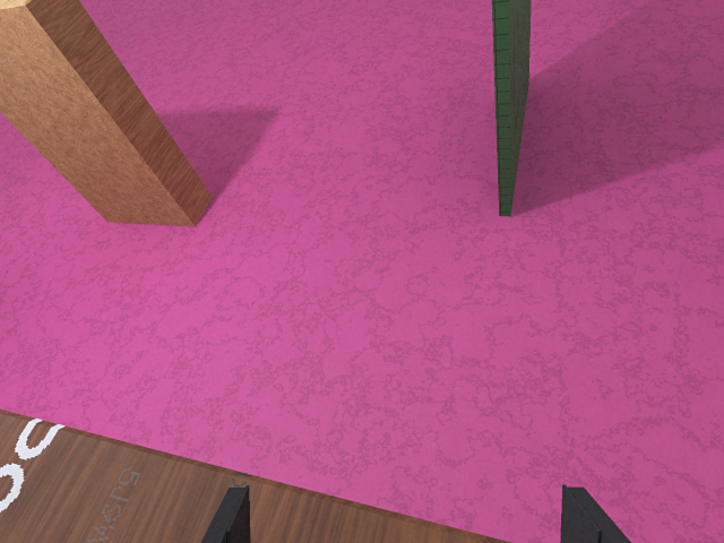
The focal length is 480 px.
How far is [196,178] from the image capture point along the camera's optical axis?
168.4cm

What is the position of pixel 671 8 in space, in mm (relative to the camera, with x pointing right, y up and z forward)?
(1136, 966, 1780)

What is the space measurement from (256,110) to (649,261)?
1.594m

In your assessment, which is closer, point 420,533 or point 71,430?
point 420,533

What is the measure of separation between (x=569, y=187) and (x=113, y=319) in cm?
144.4

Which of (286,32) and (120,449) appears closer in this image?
(120,449)

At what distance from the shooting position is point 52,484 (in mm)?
168

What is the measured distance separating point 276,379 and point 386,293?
1.215ft

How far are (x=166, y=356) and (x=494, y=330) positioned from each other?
0.913m

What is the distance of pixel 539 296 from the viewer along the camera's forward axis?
3.979 ft

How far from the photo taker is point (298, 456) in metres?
1.121

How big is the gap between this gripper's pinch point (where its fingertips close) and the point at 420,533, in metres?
0.029

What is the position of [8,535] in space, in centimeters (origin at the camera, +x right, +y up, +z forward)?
(-11.7, -8.8, 16.1)

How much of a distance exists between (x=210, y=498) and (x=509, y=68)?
42.04 inches

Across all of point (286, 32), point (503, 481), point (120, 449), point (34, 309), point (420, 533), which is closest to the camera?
point (420, 533)

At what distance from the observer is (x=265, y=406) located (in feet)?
3.994

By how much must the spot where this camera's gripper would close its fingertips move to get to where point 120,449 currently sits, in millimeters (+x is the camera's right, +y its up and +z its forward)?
(-94, -6, 62)

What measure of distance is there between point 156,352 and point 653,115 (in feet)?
5.416

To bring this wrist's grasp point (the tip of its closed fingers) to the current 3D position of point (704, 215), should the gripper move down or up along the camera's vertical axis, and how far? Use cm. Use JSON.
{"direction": "up", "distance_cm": 19.9}

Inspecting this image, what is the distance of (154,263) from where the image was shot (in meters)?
1.642

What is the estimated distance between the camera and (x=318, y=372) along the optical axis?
1.238m

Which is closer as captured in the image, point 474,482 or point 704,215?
point 474,482

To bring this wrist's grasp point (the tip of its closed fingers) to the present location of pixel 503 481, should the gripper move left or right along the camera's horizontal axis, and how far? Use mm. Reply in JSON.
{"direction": "right", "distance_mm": 279}

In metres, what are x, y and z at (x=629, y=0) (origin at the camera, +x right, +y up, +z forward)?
(1.034, 1.047, 1.874)

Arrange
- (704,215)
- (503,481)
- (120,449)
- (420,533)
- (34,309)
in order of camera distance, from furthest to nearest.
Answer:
(34,309), (704,215), (503,481), (120,449), (420,533)

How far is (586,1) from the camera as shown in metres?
1.941

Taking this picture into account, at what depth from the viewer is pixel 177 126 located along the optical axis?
2.147 m
